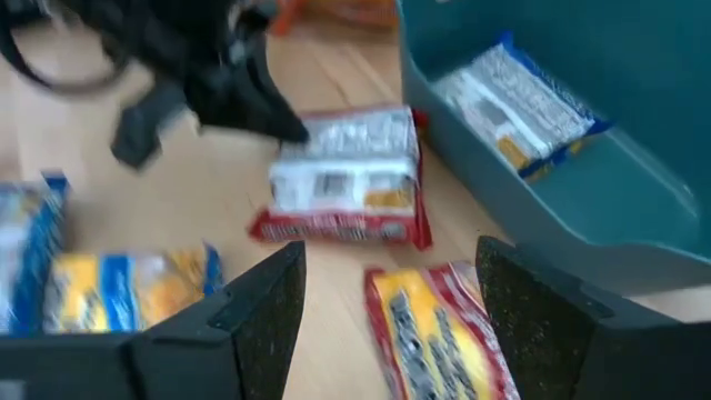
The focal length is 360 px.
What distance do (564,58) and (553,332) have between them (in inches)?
13.46

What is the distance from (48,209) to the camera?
26.2 centimetres

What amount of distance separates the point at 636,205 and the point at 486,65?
6.66 inches

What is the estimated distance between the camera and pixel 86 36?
39.7cm

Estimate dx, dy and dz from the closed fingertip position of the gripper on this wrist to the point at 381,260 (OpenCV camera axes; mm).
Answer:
(8, 26, 159)

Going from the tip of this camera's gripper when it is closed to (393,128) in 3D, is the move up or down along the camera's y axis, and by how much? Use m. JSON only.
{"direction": "up", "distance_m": 0.077}

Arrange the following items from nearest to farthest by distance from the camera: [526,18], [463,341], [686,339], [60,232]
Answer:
1. [686,339]
2. [463,341]
3. [60,232]
4. [526,18]

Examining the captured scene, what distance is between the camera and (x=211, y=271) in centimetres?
25.4

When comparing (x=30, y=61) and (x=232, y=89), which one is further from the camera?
(x=30, y=61)

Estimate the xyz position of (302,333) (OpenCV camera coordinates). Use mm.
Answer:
(-36, 90, 243)

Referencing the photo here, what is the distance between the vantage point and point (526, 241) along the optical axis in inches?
10.09

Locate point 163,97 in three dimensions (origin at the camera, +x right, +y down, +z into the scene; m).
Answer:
(-0.109, -0.059, 0.202)

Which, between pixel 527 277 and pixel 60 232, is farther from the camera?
pixel 60 232

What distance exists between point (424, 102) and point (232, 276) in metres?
0.193

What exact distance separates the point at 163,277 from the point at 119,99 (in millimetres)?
215

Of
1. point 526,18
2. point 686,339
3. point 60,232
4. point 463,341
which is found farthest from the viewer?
point 526,18

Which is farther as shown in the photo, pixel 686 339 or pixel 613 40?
pixel 613 40

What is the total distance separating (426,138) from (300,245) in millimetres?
229

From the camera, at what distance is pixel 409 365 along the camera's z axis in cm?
20.6

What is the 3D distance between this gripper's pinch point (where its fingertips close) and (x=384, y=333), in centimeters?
13.3

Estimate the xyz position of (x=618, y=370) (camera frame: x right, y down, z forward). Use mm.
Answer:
(41, 26, 55)

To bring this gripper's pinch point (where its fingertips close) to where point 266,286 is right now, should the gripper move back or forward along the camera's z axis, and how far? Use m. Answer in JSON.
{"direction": "back", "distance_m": 0.034}

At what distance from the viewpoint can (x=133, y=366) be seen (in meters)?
0.036

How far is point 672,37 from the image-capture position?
269mm

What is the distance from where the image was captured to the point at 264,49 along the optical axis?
27.8cm

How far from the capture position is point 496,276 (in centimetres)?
9.2

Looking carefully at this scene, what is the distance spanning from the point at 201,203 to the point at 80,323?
0.112 meters
